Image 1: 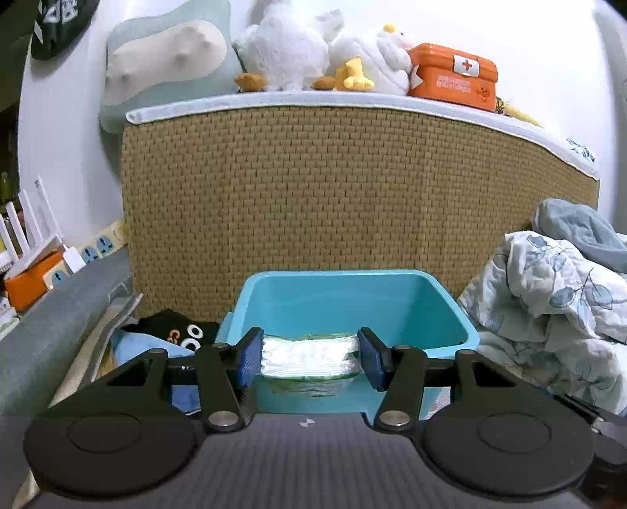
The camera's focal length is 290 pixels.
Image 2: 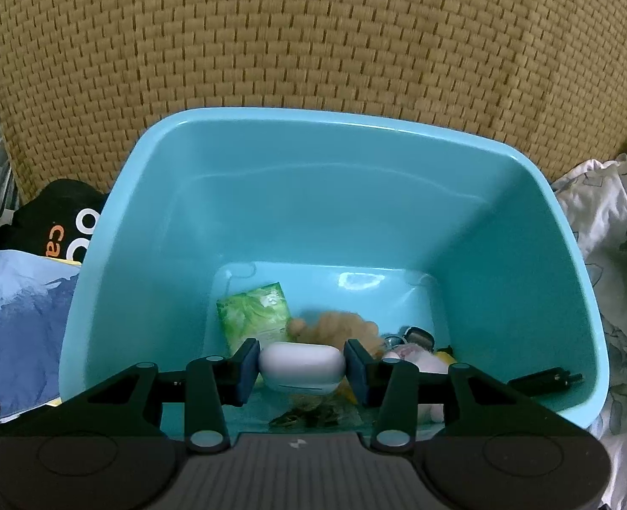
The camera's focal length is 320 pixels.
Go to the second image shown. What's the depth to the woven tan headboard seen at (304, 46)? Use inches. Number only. 8
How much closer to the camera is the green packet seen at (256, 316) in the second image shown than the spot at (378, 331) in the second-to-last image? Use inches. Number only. 8
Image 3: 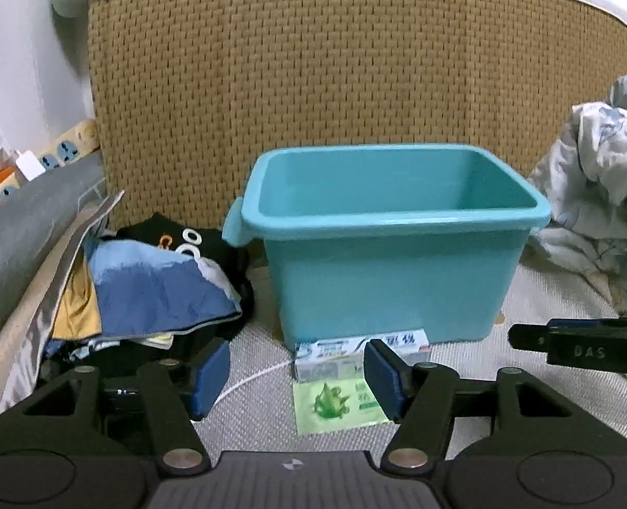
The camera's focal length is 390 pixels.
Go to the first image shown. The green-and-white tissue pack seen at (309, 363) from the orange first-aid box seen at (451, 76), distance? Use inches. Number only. 23
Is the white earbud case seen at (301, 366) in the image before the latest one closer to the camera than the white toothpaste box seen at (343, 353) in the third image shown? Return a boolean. True
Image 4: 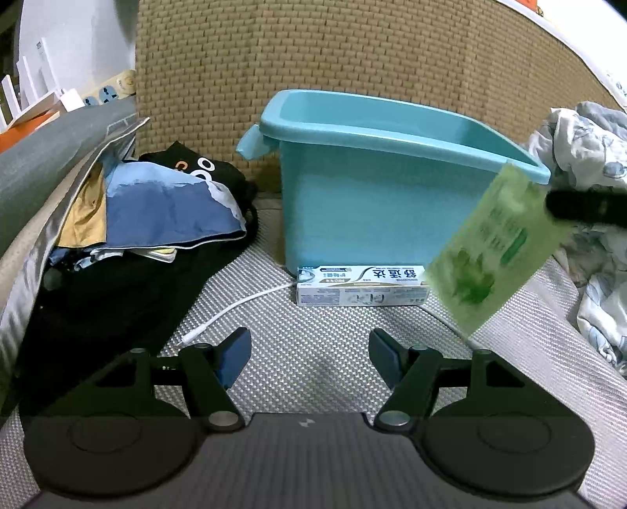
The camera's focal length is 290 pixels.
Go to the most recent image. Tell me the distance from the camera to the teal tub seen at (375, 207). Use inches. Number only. 9
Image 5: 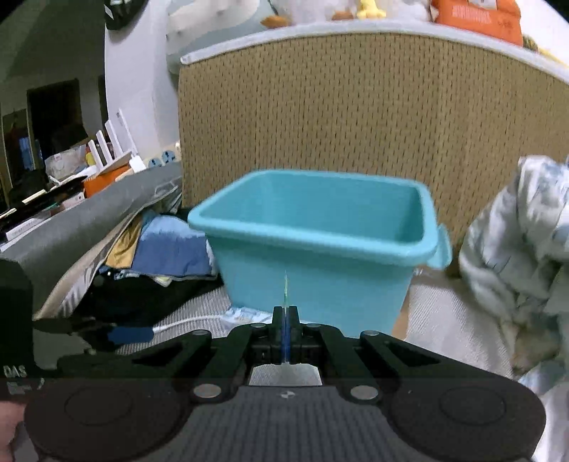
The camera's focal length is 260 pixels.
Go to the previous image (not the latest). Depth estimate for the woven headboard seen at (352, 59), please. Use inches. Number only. 14
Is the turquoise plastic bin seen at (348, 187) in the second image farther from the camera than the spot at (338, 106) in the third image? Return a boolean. False
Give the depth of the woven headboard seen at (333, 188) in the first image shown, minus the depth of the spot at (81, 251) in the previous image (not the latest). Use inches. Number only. 11
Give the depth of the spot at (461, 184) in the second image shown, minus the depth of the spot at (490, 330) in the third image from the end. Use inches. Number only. -6
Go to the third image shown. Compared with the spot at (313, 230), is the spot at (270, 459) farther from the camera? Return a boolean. False
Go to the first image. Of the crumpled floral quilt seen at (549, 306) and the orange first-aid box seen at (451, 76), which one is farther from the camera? orange first-aid box
